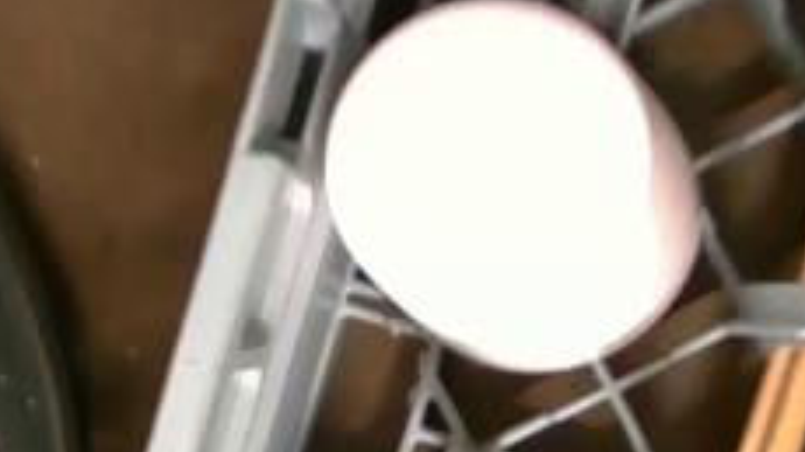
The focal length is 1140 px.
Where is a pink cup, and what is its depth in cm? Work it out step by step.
Location: (505, 176)
Endpoints: (388, 295), (636, 74)
Size in the image = √((636 − 388)² + (295 − 74)²) = 332 px
Actual size ≈ 5.8 cm
Depth = focal length × actual size ÷ size in the image = 1140 × 5.8 ÷ 332 = 19.9 cm
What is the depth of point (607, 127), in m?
0.19
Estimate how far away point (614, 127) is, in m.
0.19
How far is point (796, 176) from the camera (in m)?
0.28
